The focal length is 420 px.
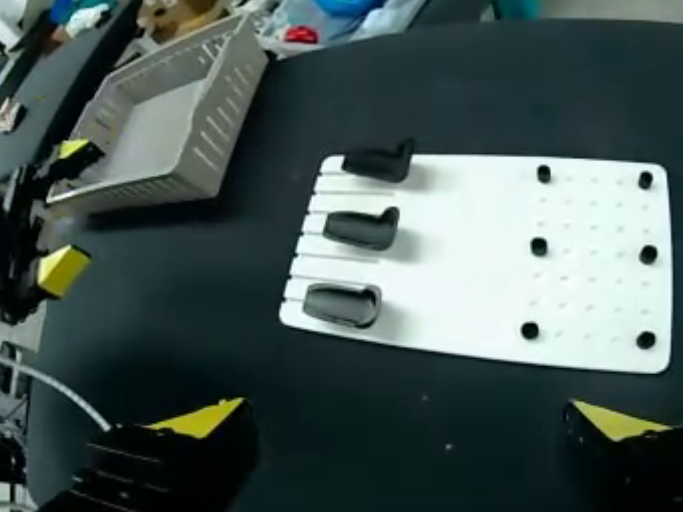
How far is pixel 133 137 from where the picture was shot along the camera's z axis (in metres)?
0.62

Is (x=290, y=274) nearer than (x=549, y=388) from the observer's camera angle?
No

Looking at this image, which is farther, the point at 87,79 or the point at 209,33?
the point at 87,79

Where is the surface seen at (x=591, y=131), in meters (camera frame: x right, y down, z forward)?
(0.204, -0.105, 0.295)

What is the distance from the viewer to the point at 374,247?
31.5 centimetres

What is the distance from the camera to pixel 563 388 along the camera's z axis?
0.24 metres

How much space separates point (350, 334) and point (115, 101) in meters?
0.60

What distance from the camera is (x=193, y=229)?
0.46 metres

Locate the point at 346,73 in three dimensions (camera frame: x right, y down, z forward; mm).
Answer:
(1, -205, 445)

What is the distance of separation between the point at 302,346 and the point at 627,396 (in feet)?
0.82

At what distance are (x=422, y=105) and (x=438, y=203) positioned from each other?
0.12 metres

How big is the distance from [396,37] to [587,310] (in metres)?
0.36

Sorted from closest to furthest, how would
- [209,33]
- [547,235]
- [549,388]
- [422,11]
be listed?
[549,388] → [547,235] → [209,33] → [422,11]

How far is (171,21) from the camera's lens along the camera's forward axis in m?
2.34

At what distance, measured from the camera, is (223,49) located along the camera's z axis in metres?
0.43

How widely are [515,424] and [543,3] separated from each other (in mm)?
1683

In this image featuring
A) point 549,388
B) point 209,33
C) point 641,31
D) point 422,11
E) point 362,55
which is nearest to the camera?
point 549,388

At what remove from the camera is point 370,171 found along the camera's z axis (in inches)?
13.28

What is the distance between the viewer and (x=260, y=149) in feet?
1.50

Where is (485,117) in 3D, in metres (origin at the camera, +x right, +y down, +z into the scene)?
(0.124, -0.124, 0.344)

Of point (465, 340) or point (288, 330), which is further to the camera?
point (288, 330)

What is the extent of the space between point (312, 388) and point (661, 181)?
0.32 m

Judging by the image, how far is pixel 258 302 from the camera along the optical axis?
1.245 feet
